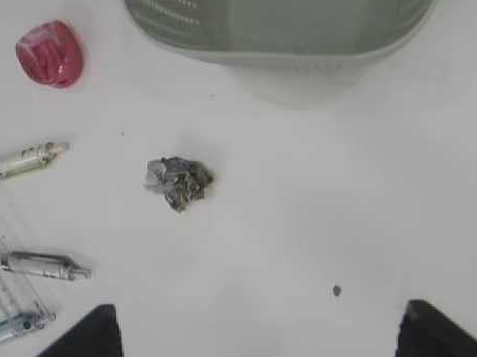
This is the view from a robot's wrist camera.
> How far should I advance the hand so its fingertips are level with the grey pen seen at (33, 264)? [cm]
approx. 21.7 cm
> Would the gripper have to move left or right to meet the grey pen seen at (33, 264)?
left
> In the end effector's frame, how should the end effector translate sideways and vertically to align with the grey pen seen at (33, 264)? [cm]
15.1 cm to the left, 11.2 cm down
